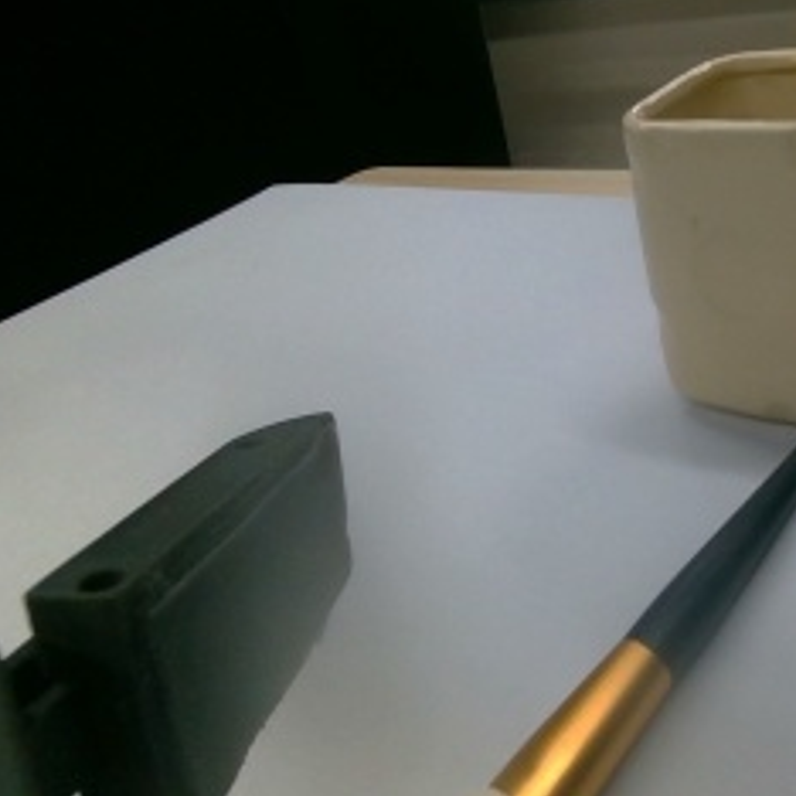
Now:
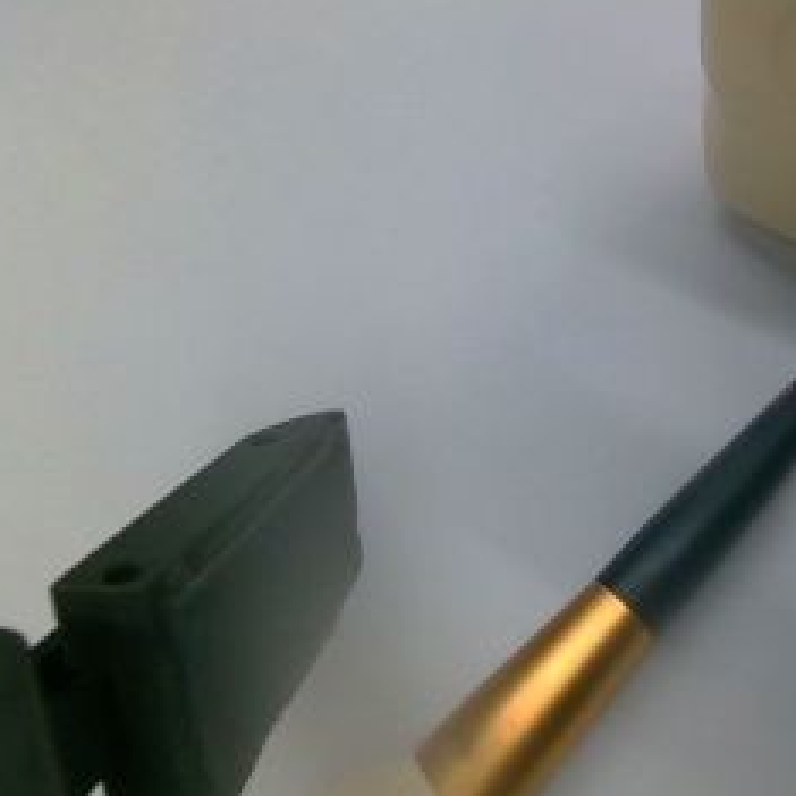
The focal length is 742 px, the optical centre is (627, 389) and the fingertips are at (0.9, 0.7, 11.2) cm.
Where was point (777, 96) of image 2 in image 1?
[701, 301]
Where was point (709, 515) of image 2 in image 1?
[705, 580]
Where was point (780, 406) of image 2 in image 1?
[746, 508]
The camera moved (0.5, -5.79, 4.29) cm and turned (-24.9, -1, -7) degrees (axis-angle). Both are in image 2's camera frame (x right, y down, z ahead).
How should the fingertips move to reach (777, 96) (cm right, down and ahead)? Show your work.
Match in image 1: (701, 301)
Lens distortion: small
Corrected for the turn = (701, 301) rotated by (24.9, 1, 7) degrees = (761, -55)
Shift in y = -55 - 96 = -151 px
Pixels from centre = -55 - 389 = -444 px
Depth = (focal length · move down - pixels from centre · move ahead) / shift = (742 · (-5.79) - (-444) · 4.29) / (-151) = (-4296.18 - (-1904.76)) / (-151) = -2391.42 / (-151) = 15.8 cm
Right of the camera = (x - centre x) · depth / focal length = (777 - 627) · 15.8 / 742 = 3.2 cm
Down from the camera = (y - centre y) · depth / focal length = (96 - 389) · 15.8 / 742 = -6.2 cm
From the fingertips = (right, down, depth) - fingertips = (3.2, -6.2, 15.8) - (0.9, 0.7, 11.2) = (2.3, -6.9, 4.6) cm
Is that point where the fingertips would close? no
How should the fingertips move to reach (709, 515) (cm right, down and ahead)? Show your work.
Match in image 1: (705, 580)
Lens distortion: small
Corrected for the turn = (705, 580) rotated by (24.9, 1, 7) degrees = (713, 262)
Shift in y = 262 - 515 = -253 px
Pixels from centre = 262 - 389 = -127 px
Depth = (focal length · move down - pixels from centre · move ahead) / shift = (742 · (-5.79) - (-127) · 4.29) / (-253) = (-4296.18 - (-544.83)) / (-253) = -3751.35 / (-253) = 14.8 cm
Right of the camera = (x - centre x) · depth / focal length = (709 - 627) · 14.8 / 742 = 1.6 cm
Down from the camera = (y - centre y) · depth / focal length = (515 - 389) · 14.8 / 742 = 2.5 cm
From the fingertips = (right, down, depth) - fingertips = (1.6, 2.5, 14.8) - (0.9, 0.7, 11.2) = (0.7, 1.8, 3.6) cm
Is that point where the fingertips would close? no
